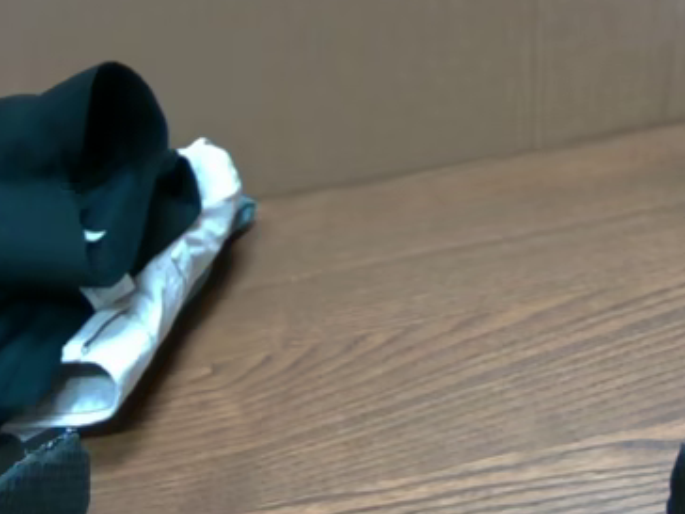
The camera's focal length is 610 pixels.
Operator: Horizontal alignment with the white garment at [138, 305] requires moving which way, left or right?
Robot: Left
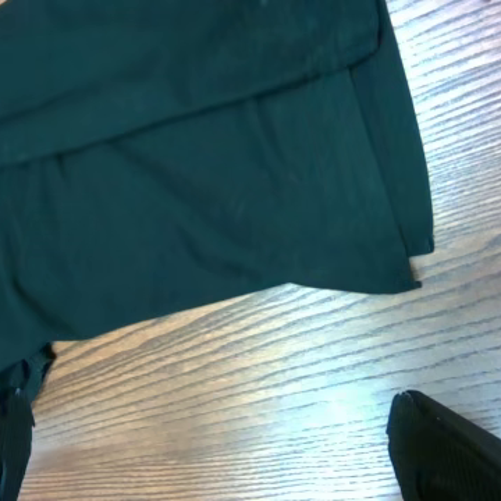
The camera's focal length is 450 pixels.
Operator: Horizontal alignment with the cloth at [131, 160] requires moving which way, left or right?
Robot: Left
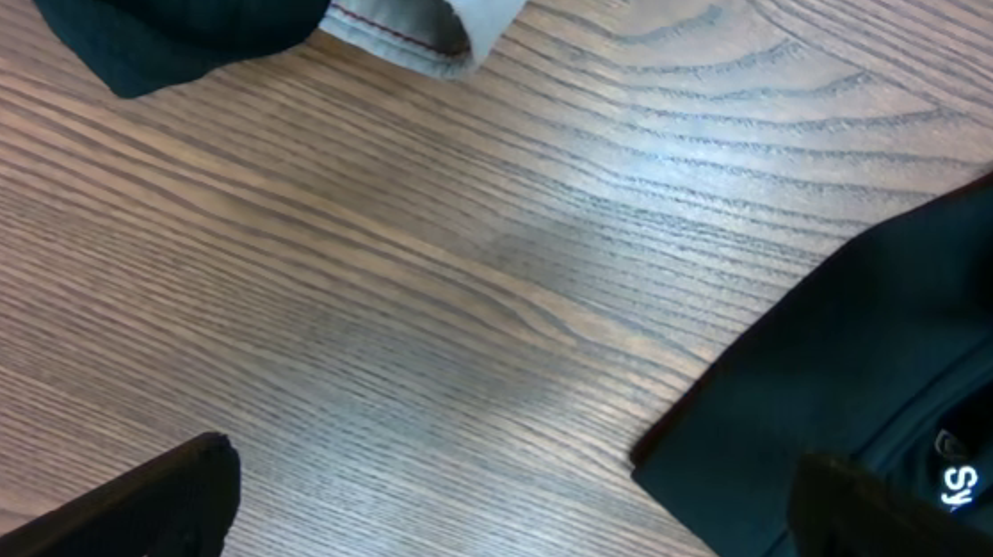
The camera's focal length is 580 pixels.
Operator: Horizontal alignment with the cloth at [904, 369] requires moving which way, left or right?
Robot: Right
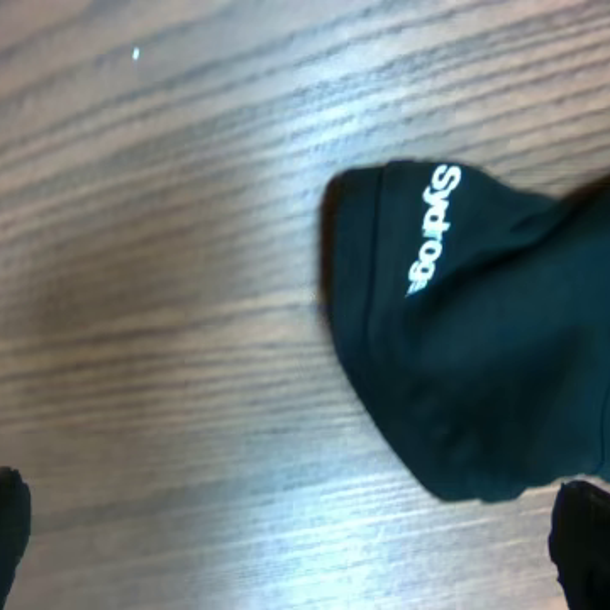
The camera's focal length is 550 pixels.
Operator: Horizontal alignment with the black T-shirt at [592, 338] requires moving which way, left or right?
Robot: Right
